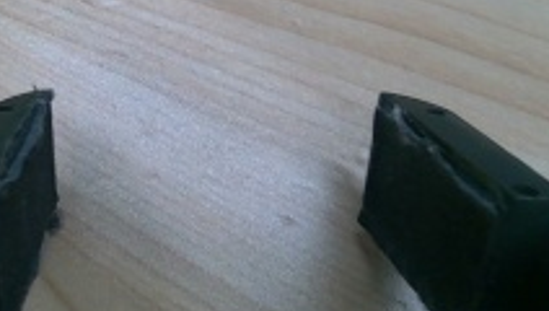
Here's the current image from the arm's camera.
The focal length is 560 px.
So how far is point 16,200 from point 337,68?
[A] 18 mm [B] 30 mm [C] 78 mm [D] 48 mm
C
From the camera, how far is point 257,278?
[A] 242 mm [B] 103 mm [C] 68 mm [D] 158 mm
B
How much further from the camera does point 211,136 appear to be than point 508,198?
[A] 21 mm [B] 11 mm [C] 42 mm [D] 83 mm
C
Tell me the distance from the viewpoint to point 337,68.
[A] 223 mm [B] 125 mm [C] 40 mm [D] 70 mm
B
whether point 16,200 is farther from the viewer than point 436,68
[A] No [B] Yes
A
